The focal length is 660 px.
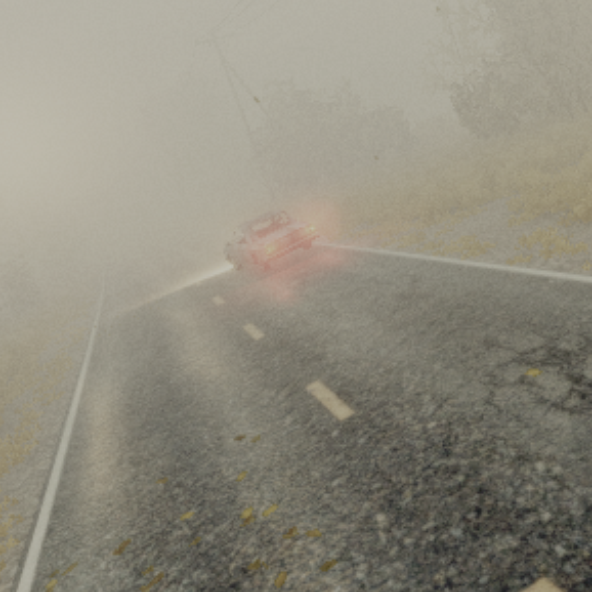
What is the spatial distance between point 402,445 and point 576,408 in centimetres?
163

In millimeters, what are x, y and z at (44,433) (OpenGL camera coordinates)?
(-4776, -2522, -13843)

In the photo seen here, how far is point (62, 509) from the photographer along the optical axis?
9093 millimetres

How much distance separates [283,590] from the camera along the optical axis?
5185 millimetres

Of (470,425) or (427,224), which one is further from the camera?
(427,224)

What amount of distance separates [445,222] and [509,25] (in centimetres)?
1007

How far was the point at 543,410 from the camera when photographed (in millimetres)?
5688

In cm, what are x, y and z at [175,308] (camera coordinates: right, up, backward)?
(-336, -21, -1964)

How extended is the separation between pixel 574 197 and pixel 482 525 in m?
8.44

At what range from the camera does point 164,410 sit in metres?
10.8

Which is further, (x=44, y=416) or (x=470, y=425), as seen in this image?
(x=44, y=416)

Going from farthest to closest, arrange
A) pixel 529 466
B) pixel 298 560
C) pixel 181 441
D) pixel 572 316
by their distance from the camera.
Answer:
1. pixel 181 441
2. pixel 572 316
3. pixel 298 560
4. pixel 529 466

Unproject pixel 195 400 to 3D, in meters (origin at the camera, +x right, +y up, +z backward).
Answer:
(-1.45, -1.50, -10.50)

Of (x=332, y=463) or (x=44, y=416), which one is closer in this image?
(x=332, y=463)

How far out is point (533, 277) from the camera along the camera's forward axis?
911 cm

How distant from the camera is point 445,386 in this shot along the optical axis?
6998 millimetres

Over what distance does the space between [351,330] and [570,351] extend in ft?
13.8

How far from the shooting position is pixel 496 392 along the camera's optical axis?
637 cm

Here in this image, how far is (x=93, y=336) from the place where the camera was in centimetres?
2205

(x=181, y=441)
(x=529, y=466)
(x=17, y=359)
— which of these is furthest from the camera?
(x=17, y=359)

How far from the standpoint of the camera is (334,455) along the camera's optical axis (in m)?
6.71
